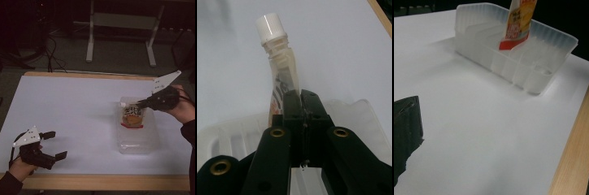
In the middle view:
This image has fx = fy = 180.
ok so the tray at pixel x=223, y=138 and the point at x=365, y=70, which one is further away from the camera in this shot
point at x=365, y=70

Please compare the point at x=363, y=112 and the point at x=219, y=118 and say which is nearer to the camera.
point at x=363, y=112

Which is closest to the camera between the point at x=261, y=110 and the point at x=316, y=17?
point at x=261, y=110

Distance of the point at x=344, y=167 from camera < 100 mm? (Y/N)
Y

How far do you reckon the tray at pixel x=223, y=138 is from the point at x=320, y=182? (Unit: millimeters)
164

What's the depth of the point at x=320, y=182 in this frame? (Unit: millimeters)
268

